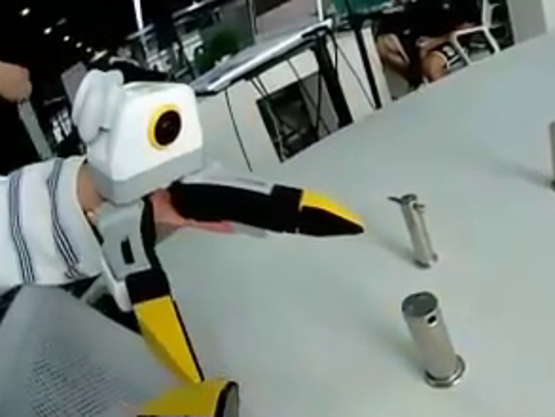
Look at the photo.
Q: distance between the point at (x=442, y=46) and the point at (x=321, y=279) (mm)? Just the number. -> 2186
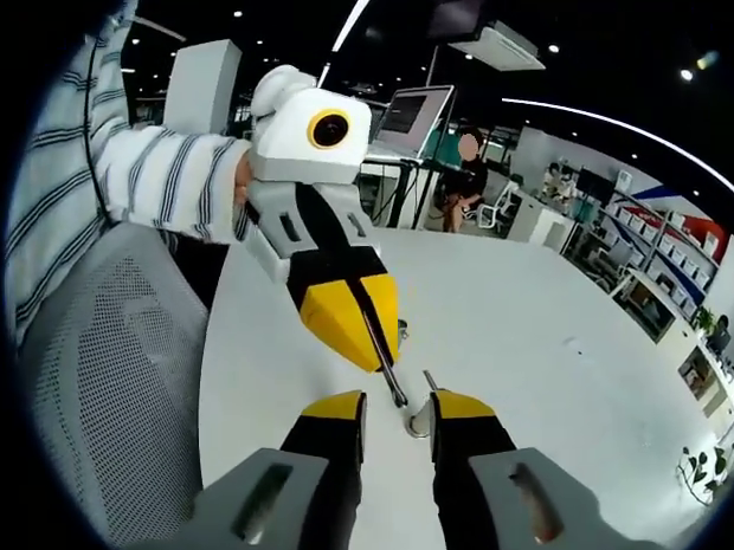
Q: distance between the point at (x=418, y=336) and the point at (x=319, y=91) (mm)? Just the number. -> 296
